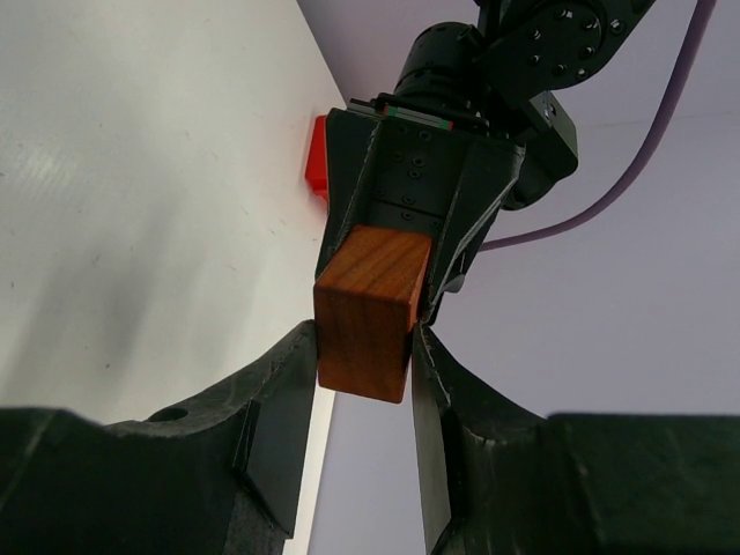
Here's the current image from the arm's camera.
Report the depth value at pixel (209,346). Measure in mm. 430mm
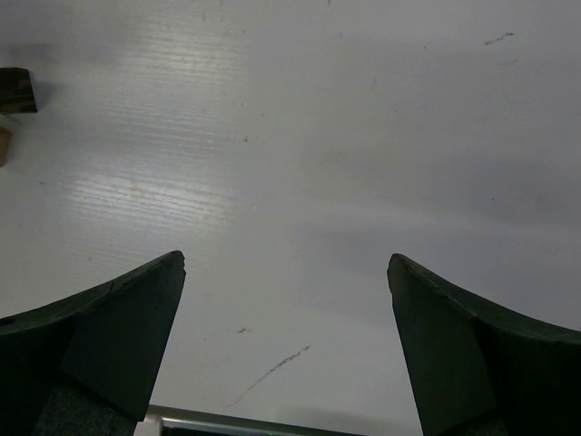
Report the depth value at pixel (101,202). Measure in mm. 273mm
